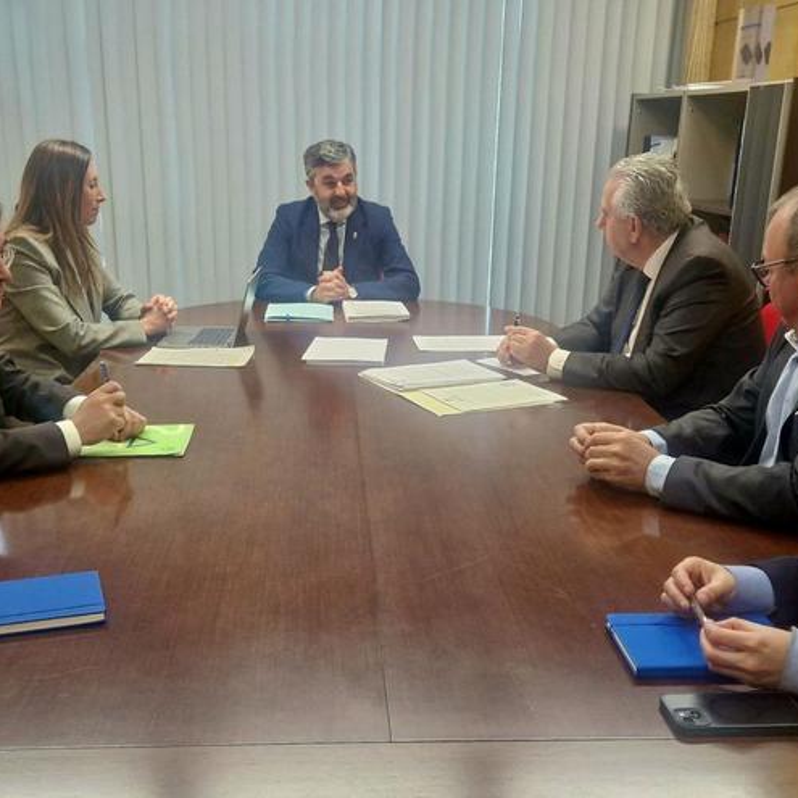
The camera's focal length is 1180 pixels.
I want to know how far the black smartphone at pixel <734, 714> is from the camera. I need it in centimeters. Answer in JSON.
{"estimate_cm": 125.7}
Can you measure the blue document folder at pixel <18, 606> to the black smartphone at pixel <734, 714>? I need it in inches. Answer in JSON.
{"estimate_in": 32.5}
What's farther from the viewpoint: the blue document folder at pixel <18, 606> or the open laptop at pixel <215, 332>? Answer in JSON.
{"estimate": "open laptop"}
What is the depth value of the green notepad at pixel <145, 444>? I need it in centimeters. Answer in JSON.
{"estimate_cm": 197.6}
